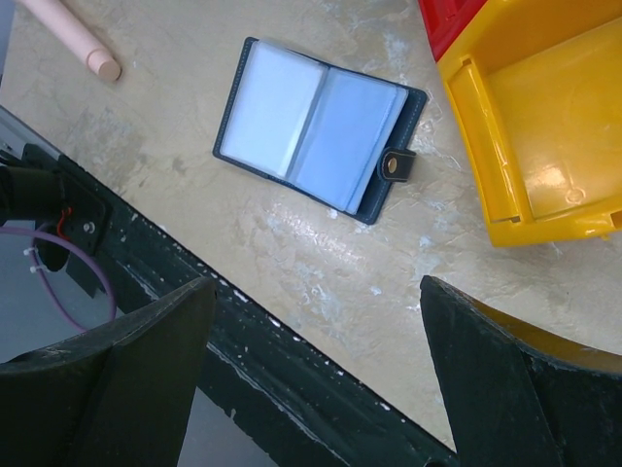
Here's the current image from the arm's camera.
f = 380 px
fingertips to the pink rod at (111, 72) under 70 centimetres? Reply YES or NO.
YES

